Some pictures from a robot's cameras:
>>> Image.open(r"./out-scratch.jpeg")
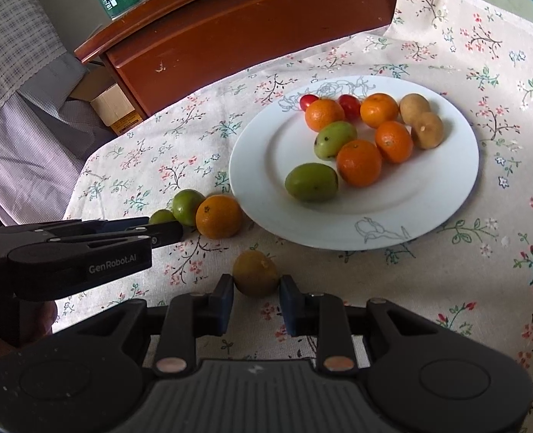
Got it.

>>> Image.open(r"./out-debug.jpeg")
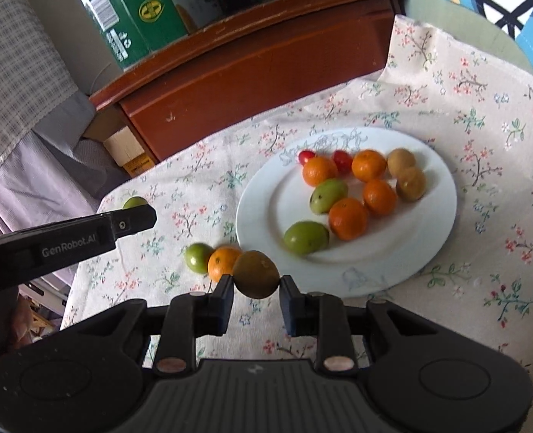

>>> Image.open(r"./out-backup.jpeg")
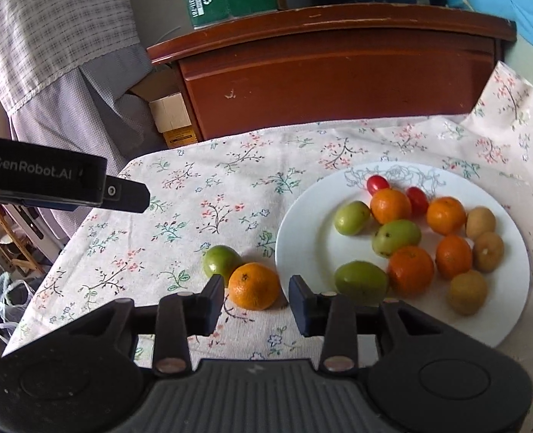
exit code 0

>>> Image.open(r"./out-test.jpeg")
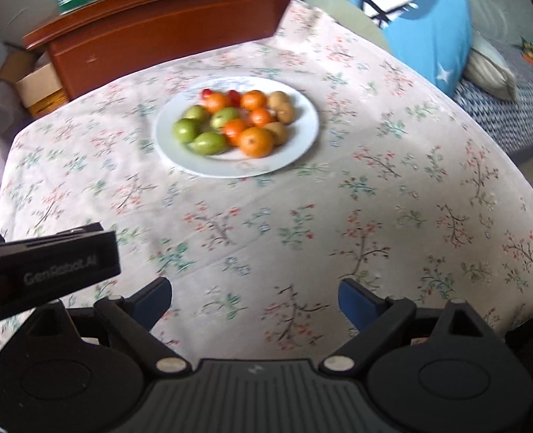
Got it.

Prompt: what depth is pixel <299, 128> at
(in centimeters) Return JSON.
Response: {"value_cm": 33.4}

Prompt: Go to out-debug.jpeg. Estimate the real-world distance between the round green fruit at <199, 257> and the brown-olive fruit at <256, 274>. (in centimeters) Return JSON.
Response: {"value_cm": 12.6}

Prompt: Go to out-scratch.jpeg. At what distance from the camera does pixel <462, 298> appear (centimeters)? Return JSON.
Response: {"value_cm": 12.8}

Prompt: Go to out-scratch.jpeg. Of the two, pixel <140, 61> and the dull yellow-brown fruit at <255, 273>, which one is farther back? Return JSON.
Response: {"value": "pixel <140, 61>"}

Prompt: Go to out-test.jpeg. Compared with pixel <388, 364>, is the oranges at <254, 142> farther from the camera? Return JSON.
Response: {"value": true}

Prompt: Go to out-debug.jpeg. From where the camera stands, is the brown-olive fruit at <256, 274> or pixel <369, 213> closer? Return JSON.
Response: {"value": "brown-olive fruit at <256, 274>"}

